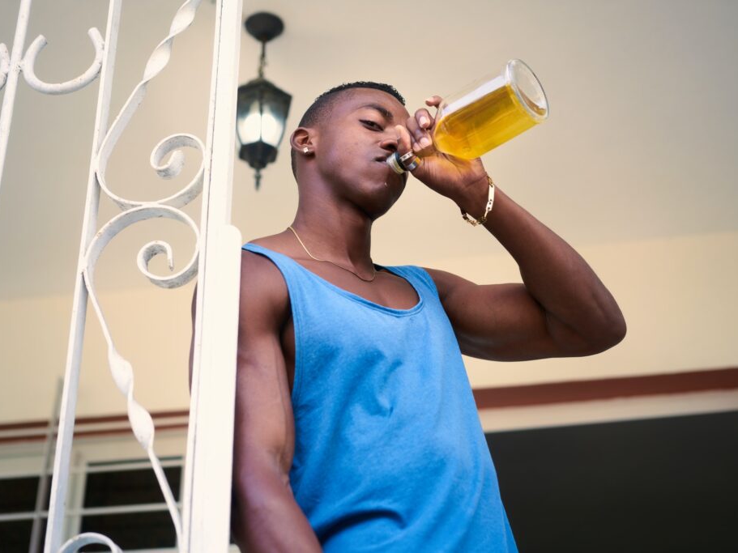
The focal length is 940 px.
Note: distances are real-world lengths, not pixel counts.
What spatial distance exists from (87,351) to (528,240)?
263cm

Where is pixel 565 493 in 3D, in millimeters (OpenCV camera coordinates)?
(1039, 1151, 5006)

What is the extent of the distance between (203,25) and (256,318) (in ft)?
5.70

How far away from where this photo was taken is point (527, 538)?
17.6ft

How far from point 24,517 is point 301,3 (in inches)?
77.3

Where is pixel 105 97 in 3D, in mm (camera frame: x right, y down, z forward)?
(-312, -212, 1120)

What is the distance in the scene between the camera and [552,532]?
17.7 feet

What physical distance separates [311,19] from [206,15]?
29 centimetres

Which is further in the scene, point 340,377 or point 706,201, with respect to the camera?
point 706,201

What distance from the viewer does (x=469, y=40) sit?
2626 mm

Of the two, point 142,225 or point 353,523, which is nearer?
point 353,523

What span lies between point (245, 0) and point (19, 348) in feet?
5.96

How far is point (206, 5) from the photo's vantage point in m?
2.53

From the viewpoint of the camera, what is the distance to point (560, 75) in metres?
2.73

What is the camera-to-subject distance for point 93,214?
3.45ft

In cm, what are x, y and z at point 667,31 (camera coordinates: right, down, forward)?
(81, -67, 257)

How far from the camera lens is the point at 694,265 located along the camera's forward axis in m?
3.36

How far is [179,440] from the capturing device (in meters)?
3.38

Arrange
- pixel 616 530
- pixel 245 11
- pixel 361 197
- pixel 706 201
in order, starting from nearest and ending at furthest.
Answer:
1. pixel 361 197
2. pixel 245 11
3. pixel 706 201
4. pixel 616 530

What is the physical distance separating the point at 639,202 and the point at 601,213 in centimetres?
14

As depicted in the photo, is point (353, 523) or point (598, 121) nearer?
point (353, 523)

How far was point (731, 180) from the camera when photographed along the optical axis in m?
3.13

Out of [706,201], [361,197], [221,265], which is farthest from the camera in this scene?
[706,201]
